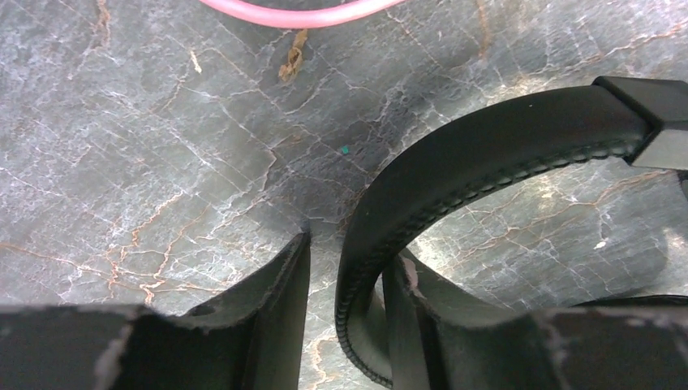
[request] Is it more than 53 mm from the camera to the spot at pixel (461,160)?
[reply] yes
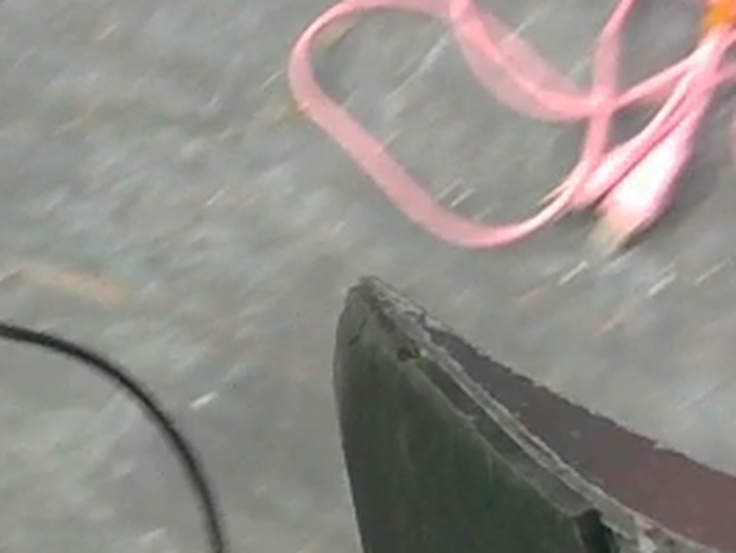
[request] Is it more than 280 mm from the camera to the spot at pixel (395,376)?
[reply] no
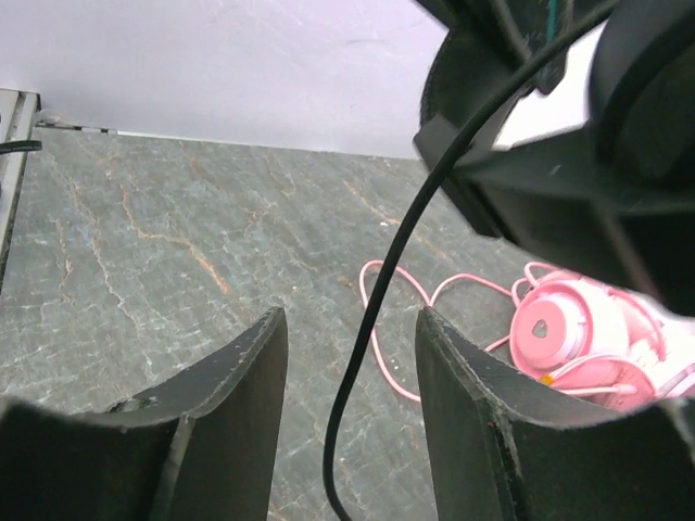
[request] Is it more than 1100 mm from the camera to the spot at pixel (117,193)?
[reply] no
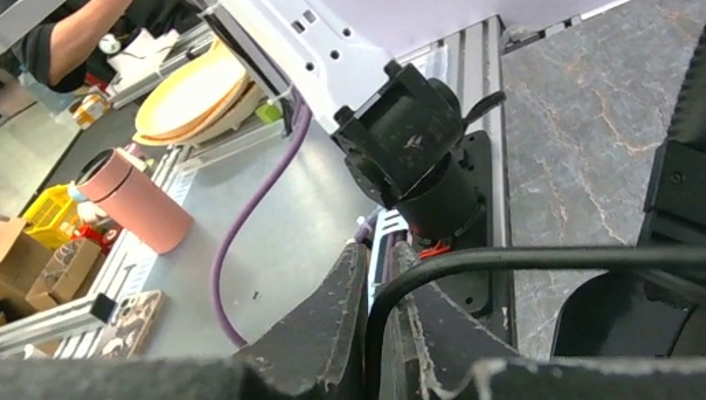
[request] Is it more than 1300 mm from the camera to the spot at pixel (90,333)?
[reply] no
